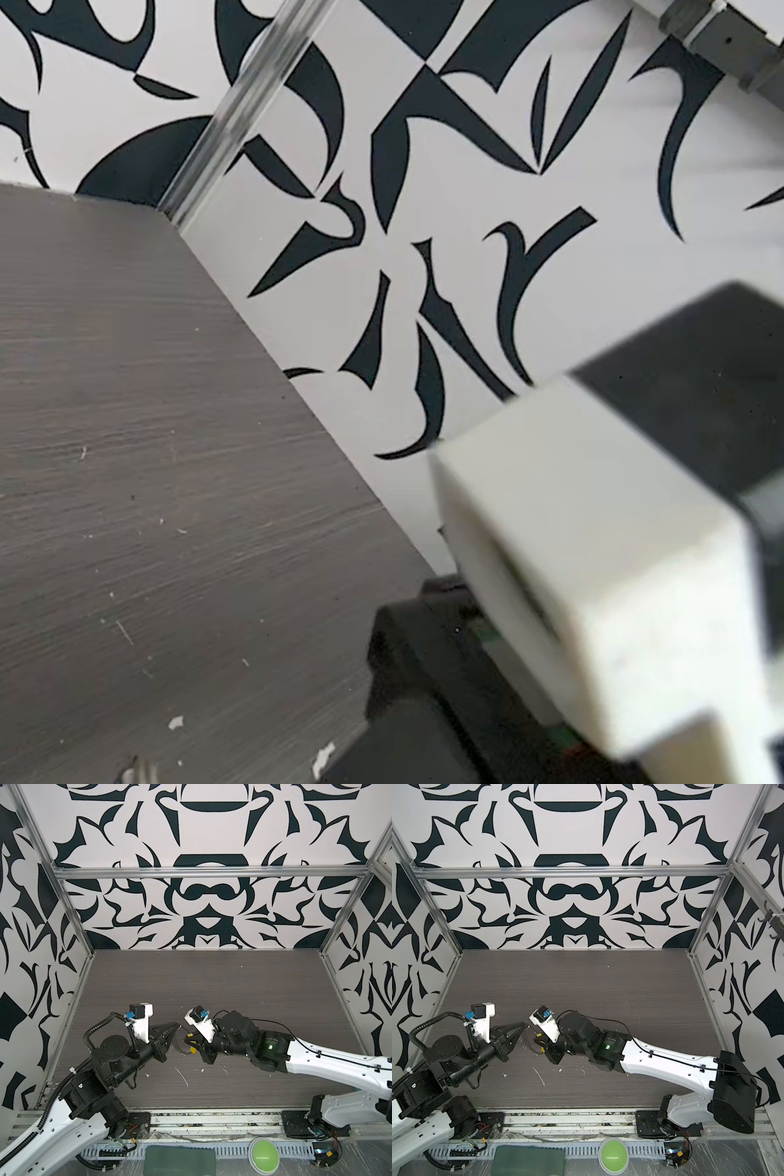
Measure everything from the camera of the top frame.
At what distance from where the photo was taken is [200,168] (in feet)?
3.141

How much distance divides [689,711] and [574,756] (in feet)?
0.181

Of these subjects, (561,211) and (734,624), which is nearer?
(734,624)

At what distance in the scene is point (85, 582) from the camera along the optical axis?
0.477 m

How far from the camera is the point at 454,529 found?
4.84 inches

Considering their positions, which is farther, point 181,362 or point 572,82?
point 572,82

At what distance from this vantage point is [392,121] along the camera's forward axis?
2.890ft

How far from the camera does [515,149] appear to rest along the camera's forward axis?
0.830 metres

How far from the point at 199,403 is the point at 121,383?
0.082m

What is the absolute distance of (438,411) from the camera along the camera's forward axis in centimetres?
87.5

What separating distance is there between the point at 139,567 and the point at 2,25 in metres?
0.465

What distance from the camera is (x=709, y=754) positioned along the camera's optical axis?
12.2 cm

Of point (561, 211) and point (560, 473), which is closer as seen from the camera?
point (560, 473)

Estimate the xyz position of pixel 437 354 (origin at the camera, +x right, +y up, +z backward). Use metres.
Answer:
(0.036, 0.035, -0.872)

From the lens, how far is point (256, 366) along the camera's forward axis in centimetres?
83.8

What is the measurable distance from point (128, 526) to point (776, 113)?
578 mm

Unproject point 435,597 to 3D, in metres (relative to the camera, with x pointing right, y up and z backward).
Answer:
(0.007, -0.040, -0.183)

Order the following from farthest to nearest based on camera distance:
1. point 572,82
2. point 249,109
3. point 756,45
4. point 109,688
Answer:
1. point 249,109
2. point 572,82
3. point 756,45
4. point 109,688

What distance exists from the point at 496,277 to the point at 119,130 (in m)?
0.414

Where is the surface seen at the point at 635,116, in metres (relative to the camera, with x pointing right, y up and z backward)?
(0.190, 0.220, -0.787)

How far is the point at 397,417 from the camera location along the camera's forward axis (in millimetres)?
894

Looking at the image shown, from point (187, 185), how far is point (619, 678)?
37.15 inches

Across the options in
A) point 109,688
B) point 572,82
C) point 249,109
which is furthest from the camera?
point 249,109
